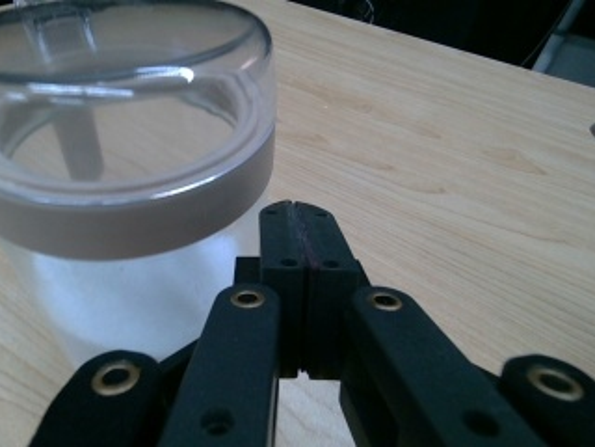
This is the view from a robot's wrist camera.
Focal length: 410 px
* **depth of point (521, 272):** 8.1 in
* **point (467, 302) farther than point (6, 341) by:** 1.7 in
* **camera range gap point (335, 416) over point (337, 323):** 2.4 in
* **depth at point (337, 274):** 3.1 in
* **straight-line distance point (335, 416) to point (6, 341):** 4.9 in
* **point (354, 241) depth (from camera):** 8.1 in
